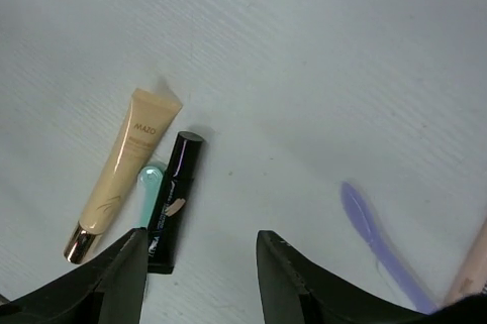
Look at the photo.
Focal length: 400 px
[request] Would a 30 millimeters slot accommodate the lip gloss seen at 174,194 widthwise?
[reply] Yes
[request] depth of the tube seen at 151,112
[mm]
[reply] Around 225 millimeters
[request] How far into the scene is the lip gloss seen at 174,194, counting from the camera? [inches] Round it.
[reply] Around 9 inches
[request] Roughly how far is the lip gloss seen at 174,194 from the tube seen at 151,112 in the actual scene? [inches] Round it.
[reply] Around 2 inches
